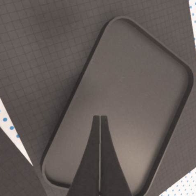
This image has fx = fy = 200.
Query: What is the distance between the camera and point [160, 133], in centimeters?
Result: Roughly 40.1 centimeters from the viewpoint.
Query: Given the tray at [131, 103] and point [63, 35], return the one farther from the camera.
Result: The tray at [131, 103] is further.
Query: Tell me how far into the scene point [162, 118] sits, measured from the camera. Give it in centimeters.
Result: Around 39.7 centimeters.
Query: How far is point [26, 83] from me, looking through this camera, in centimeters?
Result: It's 27.4 centimeters away.
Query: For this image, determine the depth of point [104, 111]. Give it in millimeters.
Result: Maybe 334 millimeters.
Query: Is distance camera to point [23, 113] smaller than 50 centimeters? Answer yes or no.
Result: yes
